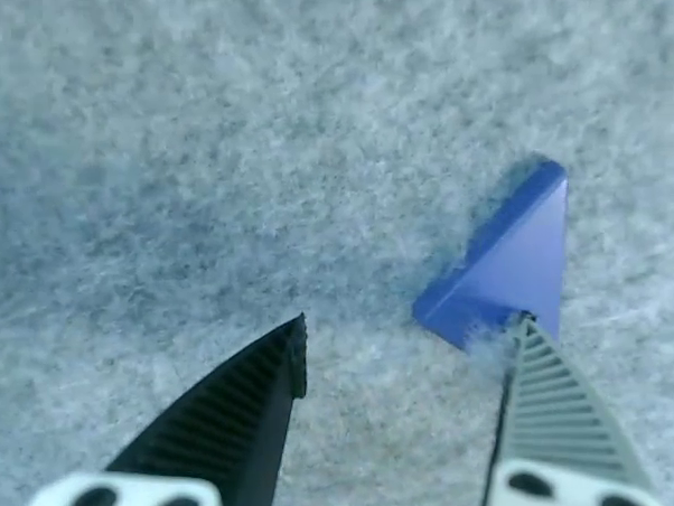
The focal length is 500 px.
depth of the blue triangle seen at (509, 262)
11.6 centimetres

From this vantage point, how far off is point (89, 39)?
9.9 centimetres

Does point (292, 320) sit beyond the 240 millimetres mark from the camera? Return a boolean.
false

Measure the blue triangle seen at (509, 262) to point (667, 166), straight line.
3.8 centimetres

